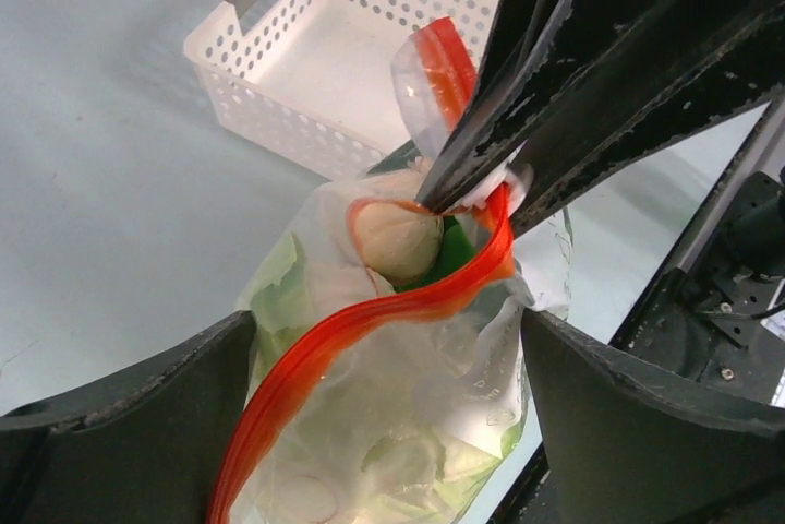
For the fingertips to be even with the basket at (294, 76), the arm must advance 34.1cm.
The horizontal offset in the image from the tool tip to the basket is 9.4cm to the left.
